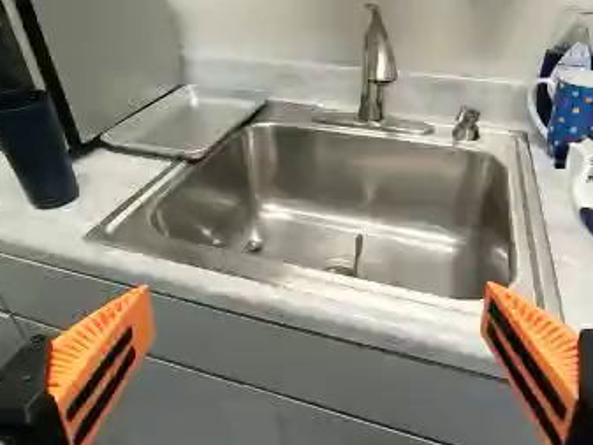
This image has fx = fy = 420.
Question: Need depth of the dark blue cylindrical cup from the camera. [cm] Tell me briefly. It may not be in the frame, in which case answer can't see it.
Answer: I'd say 59.9 cm.

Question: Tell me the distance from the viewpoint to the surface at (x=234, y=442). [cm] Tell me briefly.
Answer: Estimated at 77.6 cm.

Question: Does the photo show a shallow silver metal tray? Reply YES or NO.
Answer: YES

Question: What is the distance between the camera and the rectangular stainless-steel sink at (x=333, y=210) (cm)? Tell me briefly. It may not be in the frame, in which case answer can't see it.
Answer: The rectangular stainless-steel sink at (x=333, y=210) sits about 93.8 cm away.

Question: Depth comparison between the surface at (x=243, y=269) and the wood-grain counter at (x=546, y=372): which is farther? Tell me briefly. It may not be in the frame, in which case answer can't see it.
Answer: can't see it

